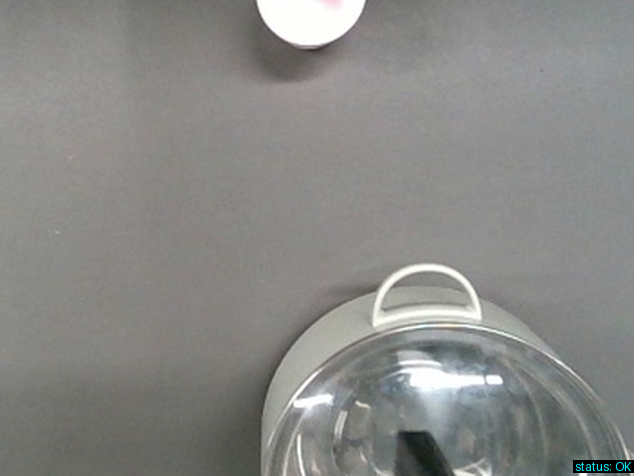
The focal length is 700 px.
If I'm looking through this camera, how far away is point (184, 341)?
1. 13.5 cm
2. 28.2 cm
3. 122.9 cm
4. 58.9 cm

4

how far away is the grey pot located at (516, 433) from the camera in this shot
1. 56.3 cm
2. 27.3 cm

1

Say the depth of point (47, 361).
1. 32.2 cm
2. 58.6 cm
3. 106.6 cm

2

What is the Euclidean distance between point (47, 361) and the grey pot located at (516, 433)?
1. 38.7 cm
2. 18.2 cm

1

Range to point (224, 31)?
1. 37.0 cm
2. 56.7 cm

2

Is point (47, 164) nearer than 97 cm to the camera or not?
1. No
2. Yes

2

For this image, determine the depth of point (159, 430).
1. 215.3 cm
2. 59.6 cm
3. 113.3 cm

2

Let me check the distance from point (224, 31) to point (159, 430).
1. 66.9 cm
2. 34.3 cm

2

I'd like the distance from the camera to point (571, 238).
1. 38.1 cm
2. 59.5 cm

2

